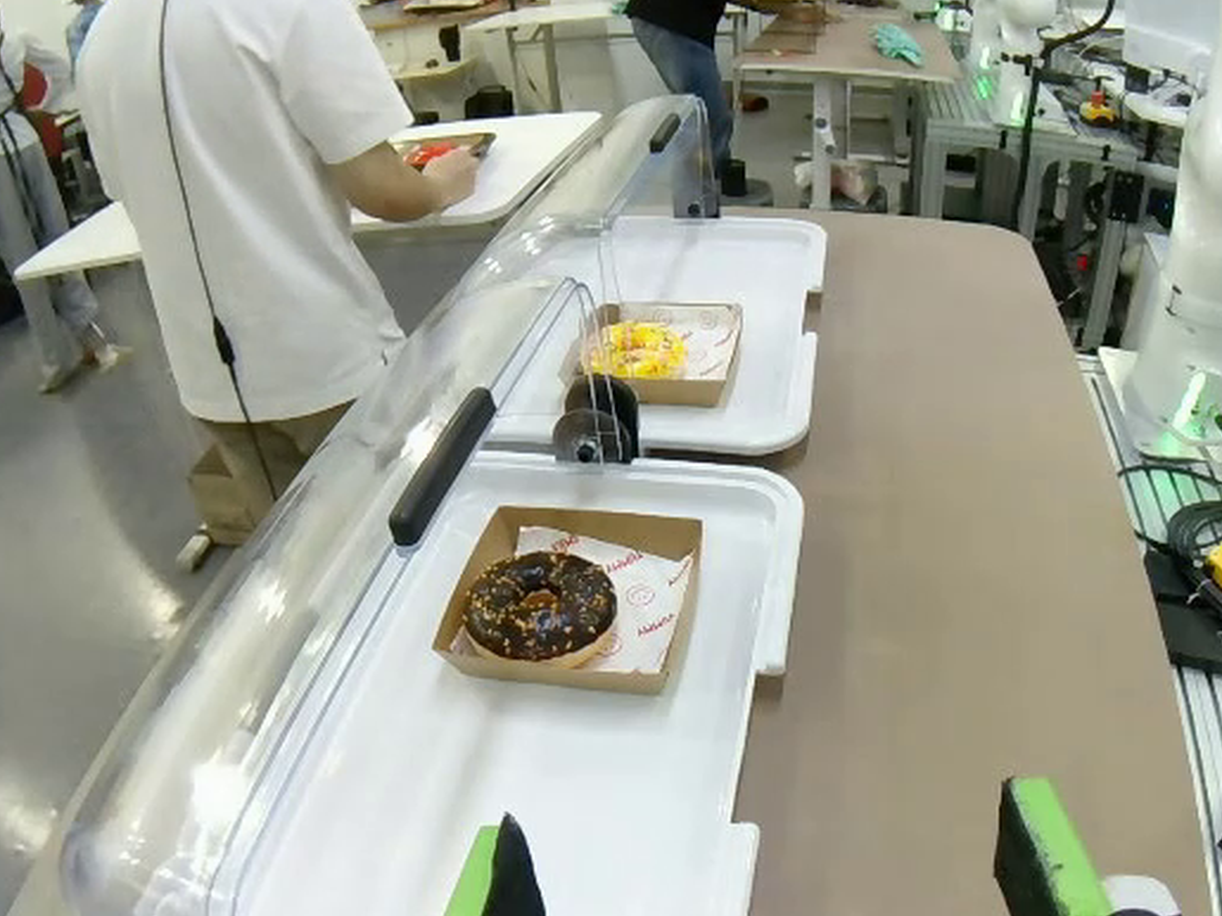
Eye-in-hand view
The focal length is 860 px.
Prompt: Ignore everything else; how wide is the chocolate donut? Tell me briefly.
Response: Around 91 mm, I'd say.

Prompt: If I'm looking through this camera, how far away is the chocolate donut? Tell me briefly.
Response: 511 mm from the camera.

